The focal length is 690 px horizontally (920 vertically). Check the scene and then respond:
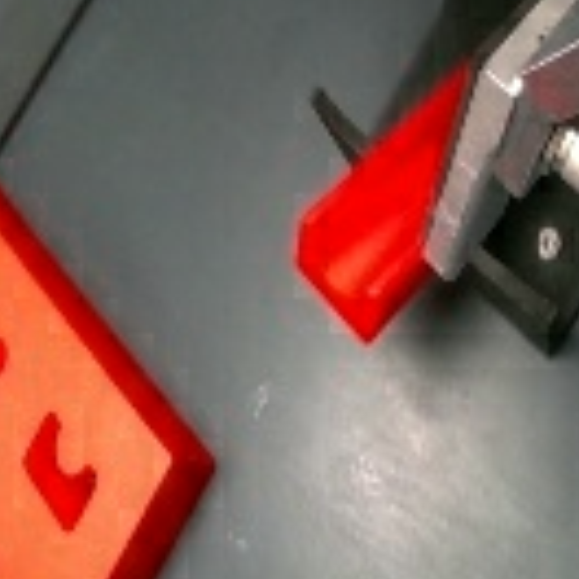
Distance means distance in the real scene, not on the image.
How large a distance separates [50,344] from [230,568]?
5.00 inches

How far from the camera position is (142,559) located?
347mm

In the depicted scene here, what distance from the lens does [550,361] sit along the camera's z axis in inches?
12.70

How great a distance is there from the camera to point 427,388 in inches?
13.37

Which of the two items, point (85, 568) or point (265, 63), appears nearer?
point (85, 568)

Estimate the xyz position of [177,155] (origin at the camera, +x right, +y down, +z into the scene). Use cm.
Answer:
(-6.7, -6.1, 40.8)

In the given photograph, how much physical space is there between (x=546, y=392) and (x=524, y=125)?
228 mm

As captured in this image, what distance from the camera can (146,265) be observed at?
0.40 m

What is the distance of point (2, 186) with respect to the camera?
0.45m

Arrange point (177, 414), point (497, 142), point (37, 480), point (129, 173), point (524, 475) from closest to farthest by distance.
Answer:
point (497, 142)
point (524, 475)
point (37, 480)
point (177, 414)
point (129, 173)

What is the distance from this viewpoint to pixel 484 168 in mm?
125

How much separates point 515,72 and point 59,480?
313mm

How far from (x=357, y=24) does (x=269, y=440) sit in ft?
0.58

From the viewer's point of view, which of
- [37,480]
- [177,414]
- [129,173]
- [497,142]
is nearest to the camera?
[497,142]

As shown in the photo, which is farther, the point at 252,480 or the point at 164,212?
the point at 164,212

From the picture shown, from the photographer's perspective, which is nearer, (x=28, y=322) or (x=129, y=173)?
(x=28, y=322)

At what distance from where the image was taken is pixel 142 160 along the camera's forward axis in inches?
16.37

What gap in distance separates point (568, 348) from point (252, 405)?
0.15 metres

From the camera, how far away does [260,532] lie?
1.171 feet

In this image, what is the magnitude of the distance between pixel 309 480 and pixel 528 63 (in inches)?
10.37

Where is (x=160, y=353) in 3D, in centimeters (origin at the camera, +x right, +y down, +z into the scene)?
(-7.4, 2.7, 39.2)

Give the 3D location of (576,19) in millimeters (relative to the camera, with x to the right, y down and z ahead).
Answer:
(44, -31, 105)

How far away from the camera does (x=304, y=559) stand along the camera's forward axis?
1.142 feet
